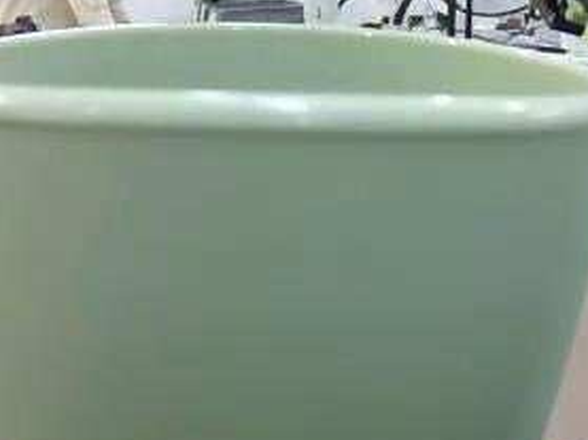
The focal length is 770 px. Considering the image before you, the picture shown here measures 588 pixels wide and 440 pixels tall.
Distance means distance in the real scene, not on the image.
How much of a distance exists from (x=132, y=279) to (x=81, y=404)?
1.3cm

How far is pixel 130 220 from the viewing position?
4.9 centimetres

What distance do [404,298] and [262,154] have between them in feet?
0.047

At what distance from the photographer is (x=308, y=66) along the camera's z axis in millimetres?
112

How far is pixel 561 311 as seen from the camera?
0.207ft

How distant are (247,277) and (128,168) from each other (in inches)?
0.41

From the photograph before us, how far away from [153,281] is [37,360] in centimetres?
1.3

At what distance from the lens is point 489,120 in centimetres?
4.9

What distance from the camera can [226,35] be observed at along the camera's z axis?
0.367 ft

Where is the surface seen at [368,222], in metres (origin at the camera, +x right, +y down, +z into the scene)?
(0.005, 0.000, 0.049)

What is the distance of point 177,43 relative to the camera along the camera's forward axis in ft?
0.358

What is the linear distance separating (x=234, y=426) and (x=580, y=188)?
32mm

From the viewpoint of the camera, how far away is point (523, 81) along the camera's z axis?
92mm

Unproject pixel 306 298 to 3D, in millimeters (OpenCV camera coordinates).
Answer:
(1, 5, 51)

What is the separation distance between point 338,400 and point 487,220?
17mm

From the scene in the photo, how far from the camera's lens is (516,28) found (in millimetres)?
2283

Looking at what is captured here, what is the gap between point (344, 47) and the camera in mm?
111

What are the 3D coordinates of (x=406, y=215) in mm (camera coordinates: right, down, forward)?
(7, 0, 50)
